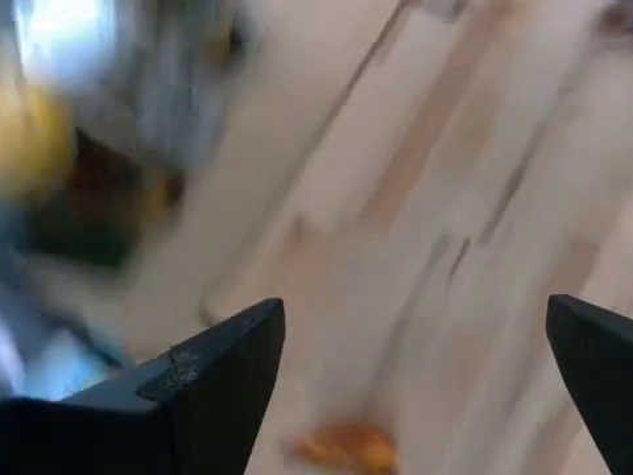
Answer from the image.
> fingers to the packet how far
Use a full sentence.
The packet is located 31.2 cm from the end effector's fingertips.
